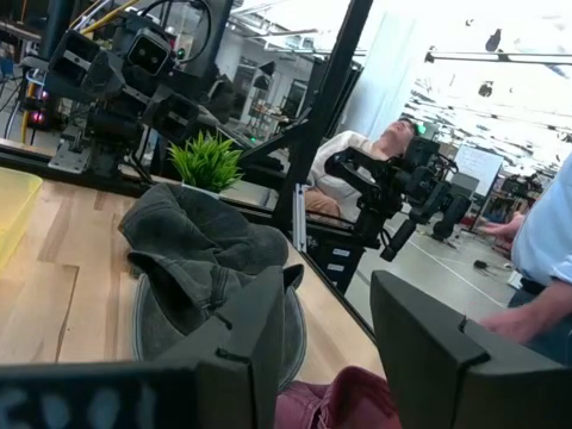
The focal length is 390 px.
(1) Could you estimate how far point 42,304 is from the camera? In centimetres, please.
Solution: 31.8 centimetres
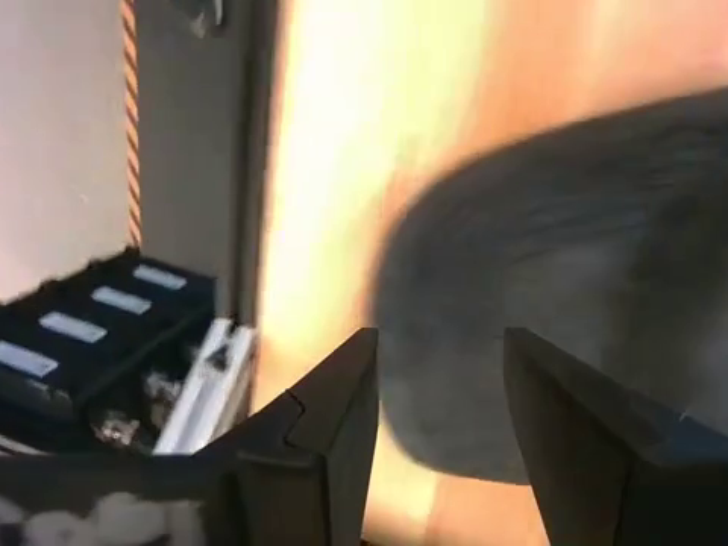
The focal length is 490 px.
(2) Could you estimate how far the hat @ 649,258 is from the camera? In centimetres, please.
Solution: 15.7 centimetres
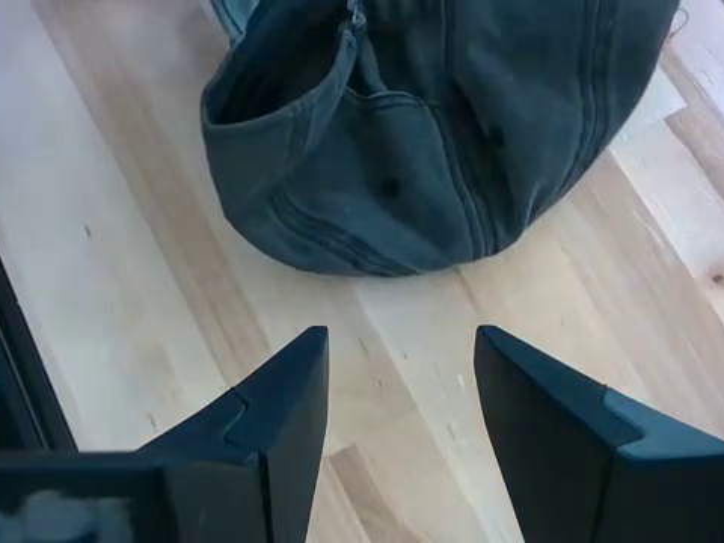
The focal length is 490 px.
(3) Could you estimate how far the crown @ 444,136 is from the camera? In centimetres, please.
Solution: 20.7 centimetres
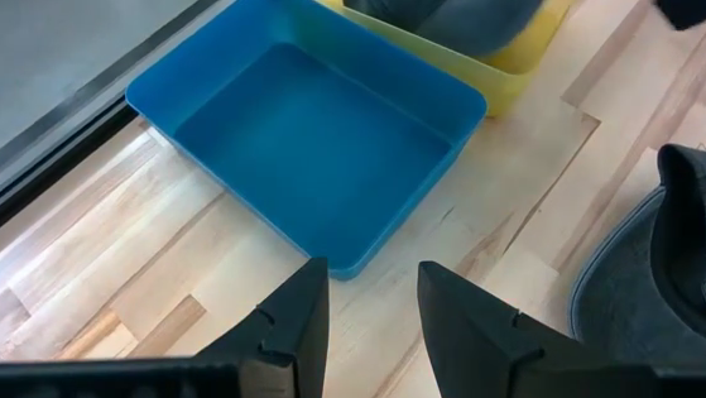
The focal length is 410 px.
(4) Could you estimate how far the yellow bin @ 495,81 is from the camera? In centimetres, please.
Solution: 35.4 centimetres
